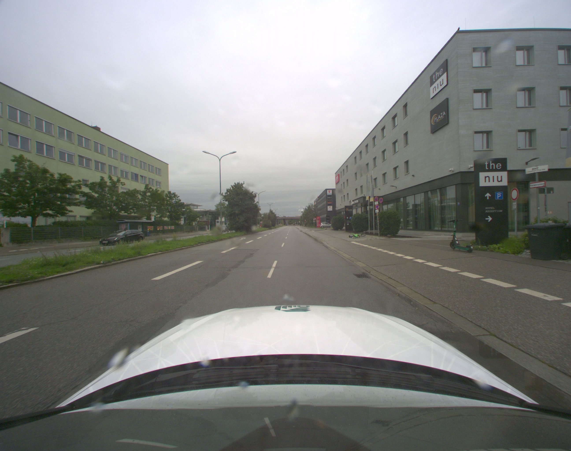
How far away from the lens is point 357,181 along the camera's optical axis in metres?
41.4

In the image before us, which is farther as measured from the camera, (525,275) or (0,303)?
(525,275)

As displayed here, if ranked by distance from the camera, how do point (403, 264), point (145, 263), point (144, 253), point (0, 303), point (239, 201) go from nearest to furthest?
point (0, 303)
point (403, 264)
point (145, 263)
point (144, 253)
point (239, 201)

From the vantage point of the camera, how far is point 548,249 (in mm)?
6133

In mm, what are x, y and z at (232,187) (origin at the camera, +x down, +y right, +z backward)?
(-5881, -9109, -34465)

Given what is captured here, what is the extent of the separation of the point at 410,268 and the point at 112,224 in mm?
36498

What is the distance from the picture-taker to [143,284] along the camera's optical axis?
570 centimetres

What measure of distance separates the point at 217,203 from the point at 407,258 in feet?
257

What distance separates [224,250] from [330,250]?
6.28m

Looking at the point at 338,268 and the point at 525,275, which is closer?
the point at 525,275

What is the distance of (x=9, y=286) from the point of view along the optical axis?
17.4ft

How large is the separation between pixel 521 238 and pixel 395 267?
4708mm

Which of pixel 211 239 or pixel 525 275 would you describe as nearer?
pixel 525 275

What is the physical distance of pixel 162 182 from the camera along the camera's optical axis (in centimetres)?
5779

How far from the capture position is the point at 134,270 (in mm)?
7476

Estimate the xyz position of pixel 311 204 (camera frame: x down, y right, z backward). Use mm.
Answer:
(-6845, 7650, -73629)

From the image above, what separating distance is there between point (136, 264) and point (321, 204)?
7347 cm

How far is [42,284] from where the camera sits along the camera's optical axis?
571 cm

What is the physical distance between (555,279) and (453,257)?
2.77 metres

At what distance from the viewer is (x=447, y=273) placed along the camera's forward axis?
562 centimetres

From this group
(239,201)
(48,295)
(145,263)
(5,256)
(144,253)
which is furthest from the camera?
(239,201)

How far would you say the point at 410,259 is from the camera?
7.79m

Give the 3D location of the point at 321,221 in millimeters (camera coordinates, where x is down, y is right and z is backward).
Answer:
(-868, 10872, -73442)
